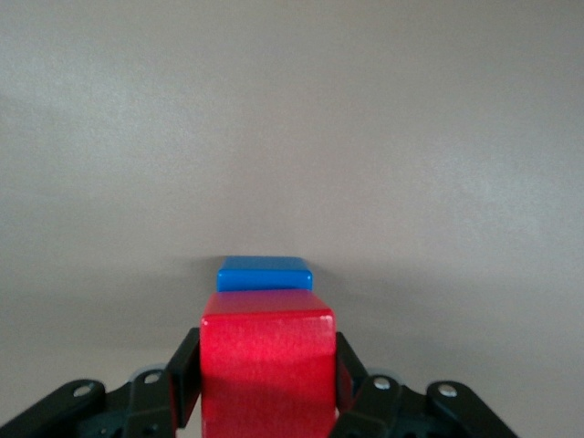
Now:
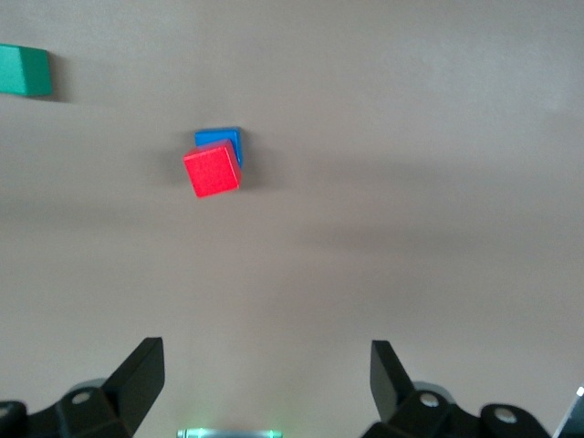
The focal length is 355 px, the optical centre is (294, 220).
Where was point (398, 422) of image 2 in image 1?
on the gripper
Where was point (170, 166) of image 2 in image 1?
[147, 324]
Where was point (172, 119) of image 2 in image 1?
[172, 229]
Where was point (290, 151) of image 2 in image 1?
[395, 312]
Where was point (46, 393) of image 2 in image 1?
out of view
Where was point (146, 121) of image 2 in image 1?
[116, 229]
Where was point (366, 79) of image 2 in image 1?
[541, 194]
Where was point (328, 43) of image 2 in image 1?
[483, 125]
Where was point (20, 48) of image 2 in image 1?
out of view
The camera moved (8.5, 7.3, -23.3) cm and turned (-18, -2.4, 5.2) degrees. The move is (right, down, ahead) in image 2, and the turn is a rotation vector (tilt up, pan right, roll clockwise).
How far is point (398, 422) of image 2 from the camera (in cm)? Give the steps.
In image 1: it moves with the camera, so can't triangulate
Depth ≈ 9.6 cm
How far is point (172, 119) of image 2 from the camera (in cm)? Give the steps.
In image 1: (172, 229)
Lens distortion: small
Without the rotation = (172, 229) rotated by (18, 2.4, -5.2) degrees = (180, 126)
Shift in x = 180 - 172 = 8 px, too small to triangulate
Depth ≈ 44.8 cm
